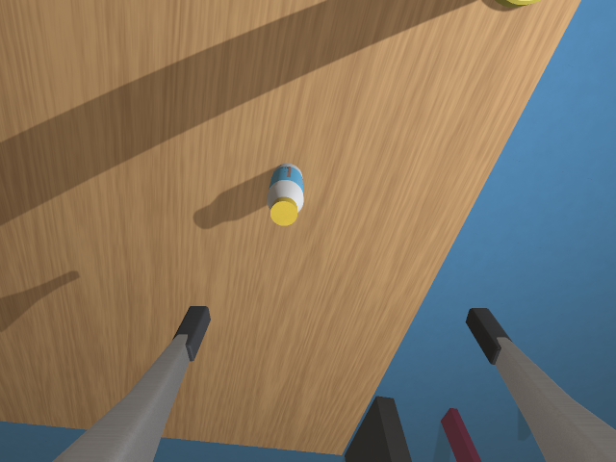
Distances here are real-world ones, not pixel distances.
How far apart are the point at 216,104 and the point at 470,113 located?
0.337m

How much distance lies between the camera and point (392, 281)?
54.3 centimetres

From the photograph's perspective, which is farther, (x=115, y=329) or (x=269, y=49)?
(x=115, y=329)

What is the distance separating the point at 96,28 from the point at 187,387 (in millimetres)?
644

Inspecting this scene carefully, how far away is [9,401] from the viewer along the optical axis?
666mm

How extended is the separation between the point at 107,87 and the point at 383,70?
347 millimetres

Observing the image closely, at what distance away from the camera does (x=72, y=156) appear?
42.6 centimetres

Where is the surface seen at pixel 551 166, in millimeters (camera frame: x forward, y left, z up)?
(1391, -1098, 292)

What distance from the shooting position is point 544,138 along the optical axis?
52.43 inches

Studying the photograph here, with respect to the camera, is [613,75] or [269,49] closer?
[269,49]

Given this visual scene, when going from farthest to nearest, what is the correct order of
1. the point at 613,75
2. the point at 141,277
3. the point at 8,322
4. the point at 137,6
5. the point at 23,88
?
1. the point at 613,75
2. the point at 8,322
3. the point at 141,277
4. the point at 23,88
5. the point at 137,6

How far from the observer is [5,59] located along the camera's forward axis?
0.370m

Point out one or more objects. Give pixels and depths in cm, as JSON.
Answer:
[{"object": "bottle", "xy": [285, 194], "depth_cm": 35.1}]

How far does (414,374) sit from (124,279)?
2.016 meters

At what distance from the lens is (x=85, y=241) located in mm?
488

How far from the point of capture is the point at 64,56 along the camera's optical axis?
37.1 cm

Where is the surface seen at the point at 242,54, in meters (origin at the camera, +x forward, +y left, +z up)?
(0.375, 0.080, 0.214)

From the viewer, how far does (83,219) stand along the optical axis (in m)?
0.471
